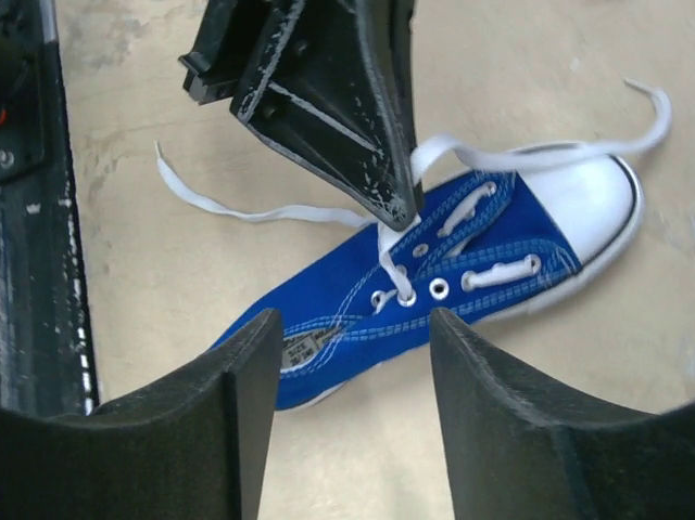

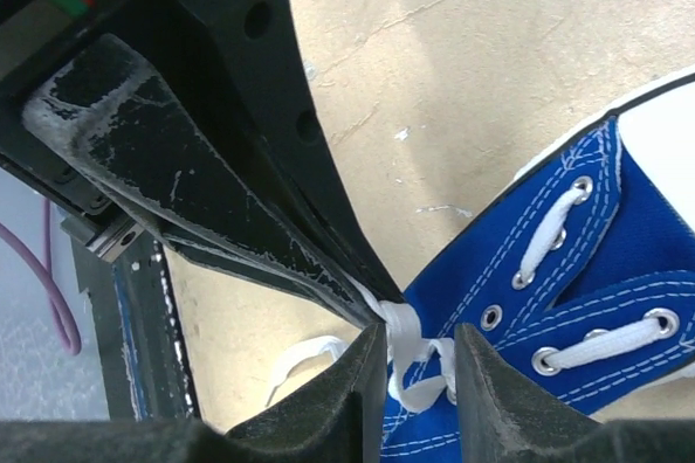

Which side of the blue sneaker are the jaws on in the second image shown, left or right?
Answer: Left.
